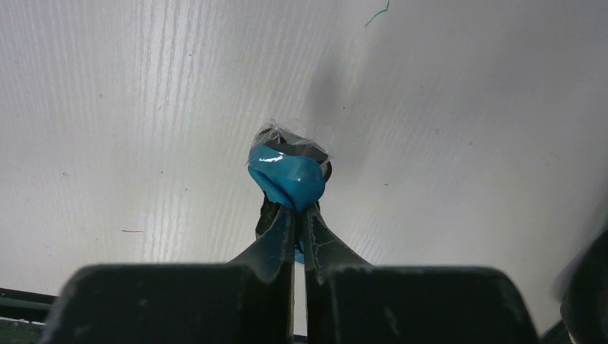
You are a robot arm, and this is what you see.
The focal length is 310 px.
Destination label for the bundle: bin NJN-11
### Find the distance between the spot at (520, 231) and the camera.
25.1 cm

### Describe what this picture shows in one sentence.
A dark gripper is over a small bundle of blue and black material with some clear plastic on it, on a pale surface with a few loose bits of thread.

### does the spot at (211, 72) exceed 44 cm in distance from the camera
no

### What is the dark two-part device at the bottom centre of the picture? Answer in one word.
Gripper

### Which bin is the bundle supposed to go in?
The bundle should go in bin NJN-11.

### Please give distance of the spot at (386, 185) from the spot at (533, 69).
11.1 cm

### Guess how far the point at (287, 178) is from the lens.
12.7 cm

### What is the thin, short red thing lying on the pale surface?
It looks like a small piece of red thread.

